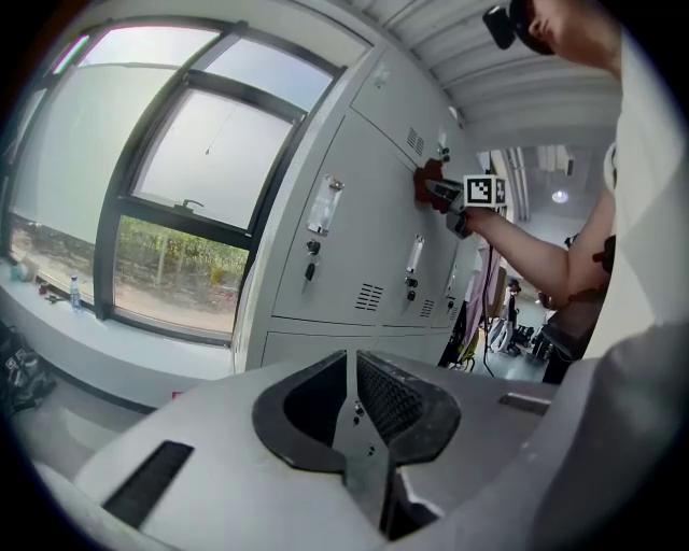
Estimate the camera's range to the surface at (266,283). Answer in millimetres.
252

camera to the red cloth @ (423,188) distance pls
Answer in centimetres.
37.1

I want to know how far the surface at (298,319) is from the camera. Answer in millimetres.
294

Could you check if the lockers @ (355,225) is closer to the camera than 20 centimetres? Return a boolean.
False

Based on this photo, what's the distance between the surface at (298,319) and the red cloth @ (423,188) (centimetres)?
43.0

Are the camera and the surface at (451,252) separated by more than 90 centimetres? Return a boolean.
False

